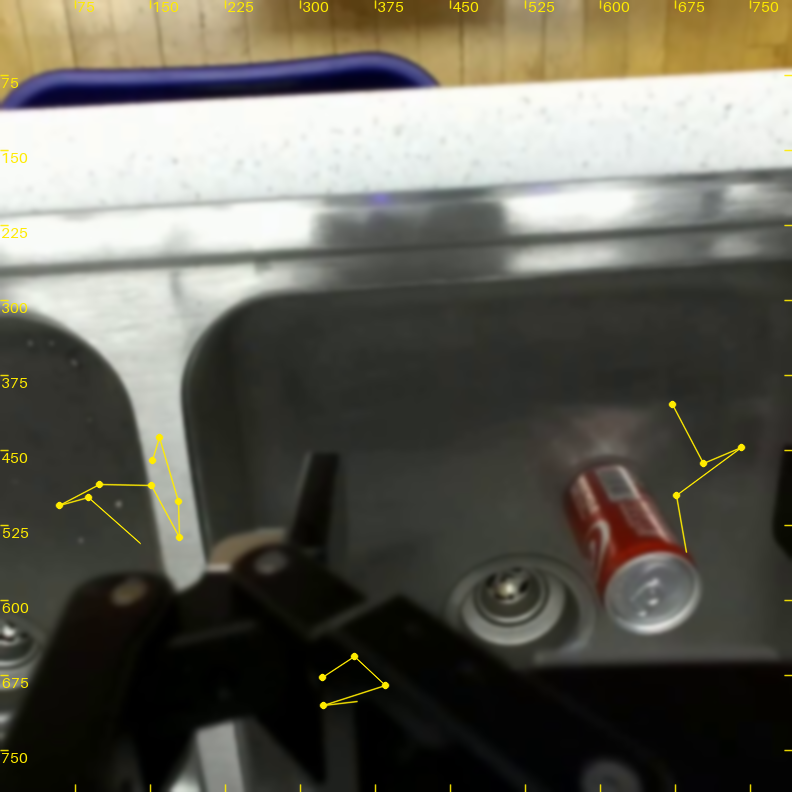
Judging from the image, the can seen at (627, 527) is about eleven centimetres long.
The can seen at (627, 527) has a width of five centimetres.
